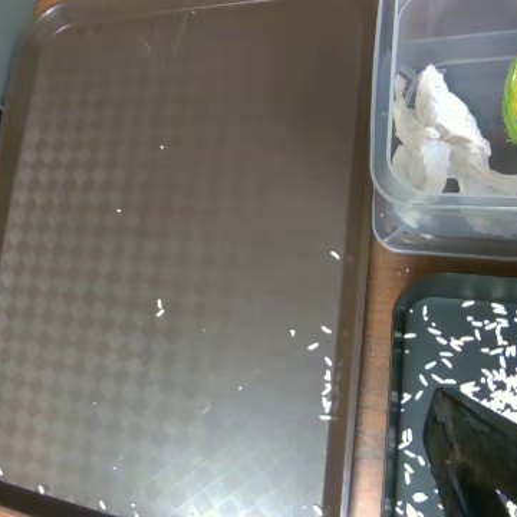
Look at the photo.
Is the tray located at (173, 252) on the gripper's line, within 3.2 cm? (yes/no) no
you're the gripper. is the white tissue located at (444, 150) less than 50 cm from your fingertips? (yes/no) yes
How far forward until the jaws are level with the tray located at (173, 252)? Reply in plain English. The tray located at (173, 252) lies ahead of the gripper tips, along the gripper axis, by 23.4 cm.
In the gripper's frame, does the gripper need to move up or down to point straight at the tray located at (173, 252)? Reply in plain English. For pointing at the tray located at (173, 252), the required vertical shift in the gripper's frame is down.
